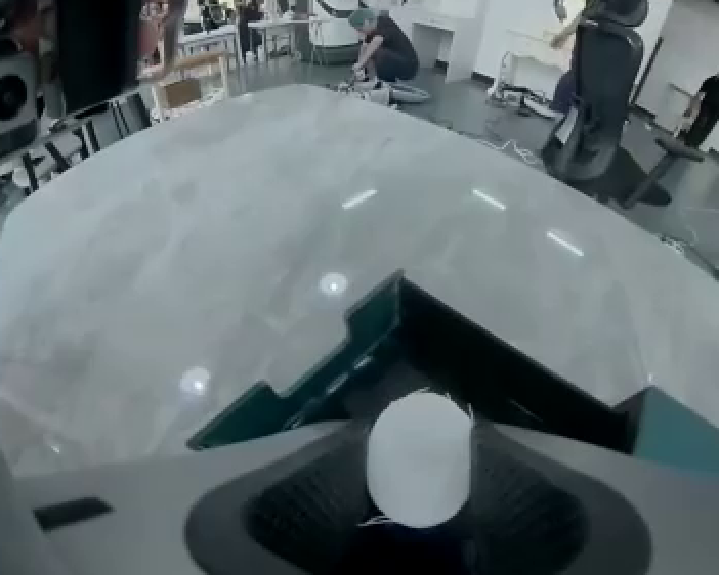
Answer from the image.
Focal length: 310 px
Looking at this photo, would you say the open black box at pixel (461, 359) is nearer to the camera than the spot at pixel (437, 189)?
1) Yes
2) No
1
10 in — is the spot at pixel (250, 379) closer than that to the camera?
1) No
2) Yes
2
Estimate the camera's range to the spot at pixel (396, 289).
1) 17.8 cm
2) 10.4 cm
1
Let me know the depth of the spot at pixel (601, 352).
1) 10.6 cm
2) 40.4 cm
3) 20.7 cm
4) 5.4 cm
3
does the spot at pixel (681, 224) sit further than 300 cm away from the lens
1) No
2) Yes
1
